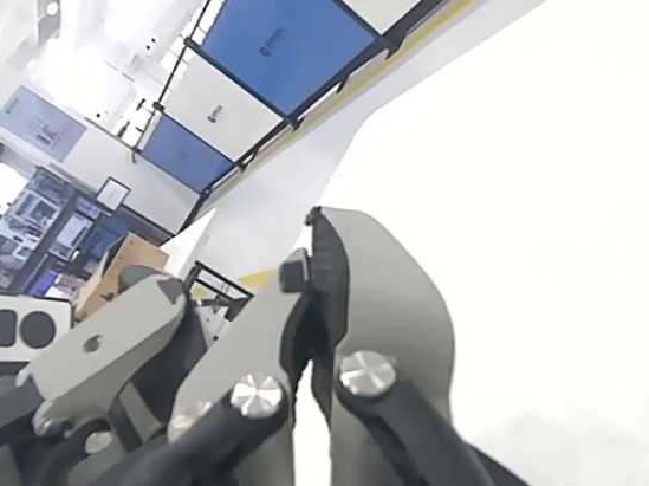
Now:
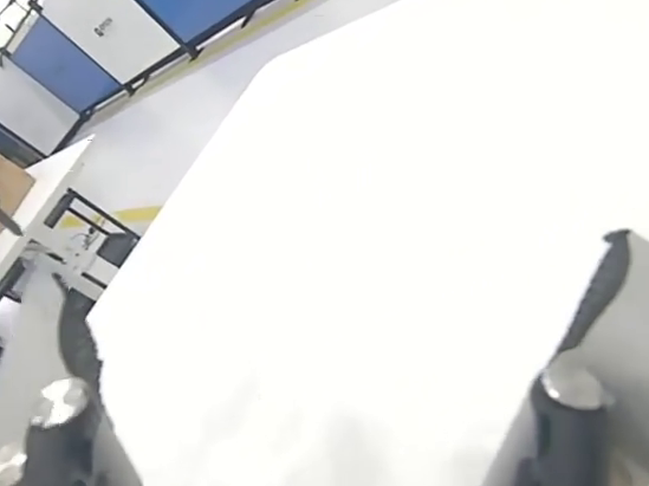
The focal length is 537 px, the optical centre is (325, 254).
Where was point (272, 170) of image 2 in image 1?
[385, 214]
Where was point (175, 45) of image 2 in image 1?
[278, 119]
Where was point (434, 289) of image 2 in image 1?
[565, 304]
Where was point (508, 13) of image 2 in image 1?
[608, 24]
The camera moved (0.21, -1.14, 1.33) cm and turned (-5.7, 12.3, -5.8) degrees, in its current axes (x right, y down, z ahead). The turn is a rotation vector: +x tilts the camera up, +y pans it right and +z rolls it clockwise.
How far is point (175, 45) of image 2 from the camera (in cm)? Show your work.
Match in image 1: (278, 119)
Lens distortion: small
With the camera's turn undone = (278, 119) rotated by (5.7, -12.3, 5.8) degrees = (172, 43)
Shift in x = 172 - 175 = -3 px, too small to triangulate
Estimated depth ≈ 370.7 cm
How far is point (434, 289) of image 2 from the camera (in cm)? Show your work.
Match in image 1: (565, 304)
Lens distortion: small
With the camera's turn undone = (565, 304) rotated by (5.7, -12.3, 5.8) degrees = (433, 265)
Shift in y = 265 - 289 = -24 px
Pixels from centre = 265 - 254 = 11 px
Depth = (focal length × move down - pixels from centre × move ahead) / shift = (537 × (-1.14) - 11 × 1.33) / (-24) = (-612.18 - 14.63) / (-24) = -626.81 / (-24) = 26.1 cm
